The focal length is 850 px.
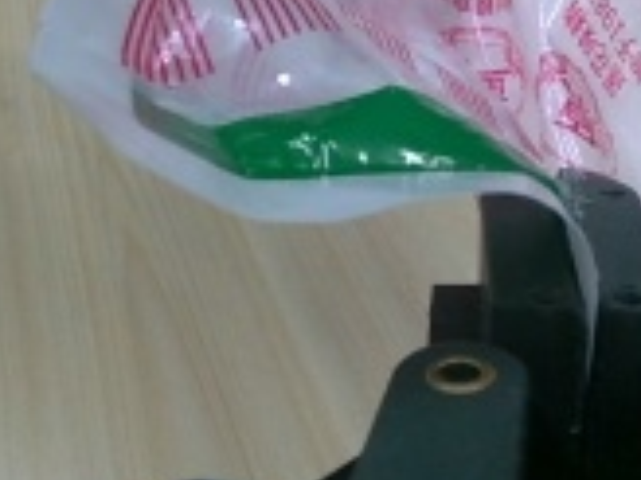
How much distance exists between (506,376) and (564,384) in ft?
0.037

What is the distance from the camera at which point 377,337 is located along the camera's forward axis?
291 mm

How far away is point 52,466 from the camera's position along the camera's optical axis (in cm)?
27.1

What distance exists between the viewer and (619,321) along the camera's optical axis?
76 millimetres

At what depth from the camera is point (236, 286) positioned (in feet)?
1.019

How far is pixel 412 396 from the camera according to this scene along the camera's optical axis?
7.1 cm

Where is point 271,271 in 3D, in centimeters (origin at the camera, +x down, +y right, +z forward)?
(1.1, -1.6, 31.4)

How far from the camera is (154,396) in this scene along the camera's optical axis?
284 mm

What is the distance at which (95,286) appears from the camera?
31.6 cm

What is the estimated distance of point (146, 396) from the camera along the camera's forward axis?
0.284 meters

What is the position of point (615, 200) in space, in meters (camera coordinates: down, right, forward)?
(-0.005, 0.037, 0.102)

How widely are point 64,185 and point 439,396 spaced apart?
30.3 centimetres

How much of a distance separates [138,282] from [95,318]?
1.9cm

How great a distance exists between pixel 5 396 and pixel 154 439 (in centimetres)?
5.1

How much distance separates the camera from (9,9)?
17.28 inches

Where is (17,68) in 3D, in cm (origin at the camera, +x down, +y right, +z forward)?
(-7.8, -13.3, 40.7)

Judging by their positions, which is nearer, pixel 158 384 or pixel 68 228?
pixel 158 384

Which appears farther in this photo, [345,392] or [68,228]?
[68,228]

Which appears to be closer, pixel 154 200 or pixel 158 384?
pixel 158 384

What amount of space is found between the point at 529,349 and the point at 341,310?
0.220m

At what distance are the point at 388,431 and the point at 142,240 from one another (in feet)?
0.889
